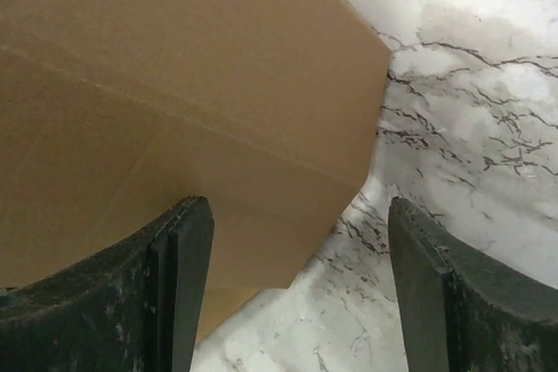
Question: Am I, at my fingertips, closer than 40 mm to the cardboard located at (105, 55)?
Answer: no

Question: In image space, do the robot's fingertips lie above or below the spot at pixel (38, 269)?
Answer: above

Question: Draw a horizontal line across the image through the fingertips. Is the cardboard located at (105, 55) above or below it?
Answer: above

